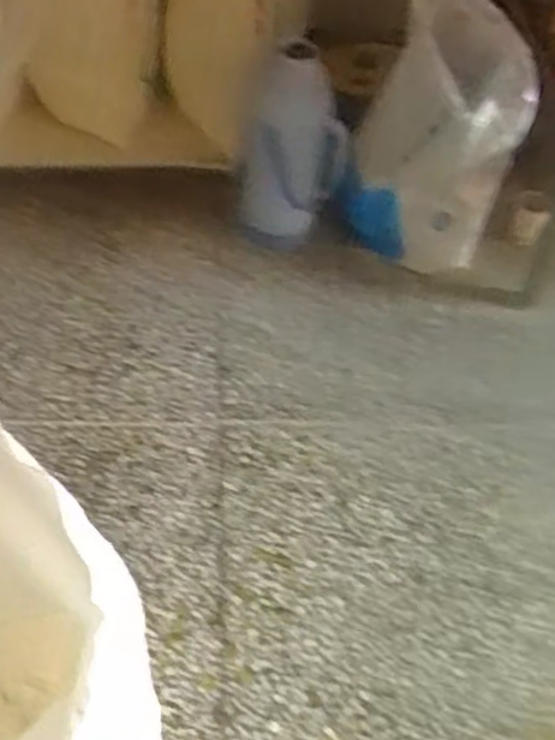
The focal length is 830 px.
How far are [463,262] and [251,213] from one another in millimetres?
436

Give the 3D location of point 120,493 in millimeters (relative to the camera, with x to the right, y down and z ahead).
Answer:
(-258, 202, 1334)

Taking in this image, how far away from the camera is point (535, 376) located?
1.612 m

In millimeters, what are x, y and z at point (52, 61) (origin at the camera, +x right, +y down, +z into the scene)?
(-483, -651, 1793)

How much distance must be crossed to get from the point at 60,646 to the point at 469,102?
105.0 cm

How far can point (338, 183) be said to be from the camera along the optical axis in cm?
165.4

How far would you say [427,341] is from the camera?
162.9 centimetres

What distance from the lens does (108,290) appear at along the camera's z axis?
1.624 meters

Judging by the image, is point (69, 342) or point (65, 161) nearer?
point (69, 342)

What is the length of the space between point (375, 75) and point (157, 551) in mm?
1113

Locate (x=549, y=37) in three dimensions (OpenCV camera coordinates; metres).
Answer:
(0.452, -0.558, 1.559)

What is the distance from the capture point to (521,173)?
1.780m

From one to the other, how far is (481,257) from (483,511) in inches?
23.51

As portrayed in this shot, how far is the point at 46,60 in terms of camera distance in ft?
5.892

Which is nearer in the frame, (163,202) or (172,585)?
(172,585)

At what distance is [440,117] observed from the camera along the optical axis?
1.464 m

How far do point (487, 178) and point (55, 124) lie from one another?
2.891ft

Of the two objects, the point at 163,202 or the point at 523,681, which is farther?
the point at 163,202

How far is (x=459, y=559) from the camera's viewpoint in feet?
4.353

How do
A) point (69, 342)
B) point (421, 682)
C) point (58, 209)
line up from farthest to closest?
1. point (58, 209)
2. point (69, 342)
3. point (421, 682)

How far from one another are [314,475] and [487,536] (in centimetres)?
28.7

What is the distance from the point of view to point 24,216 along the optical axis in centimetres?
175.0

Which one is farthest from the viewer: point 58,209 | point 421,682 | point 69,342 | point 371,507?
point 58,209
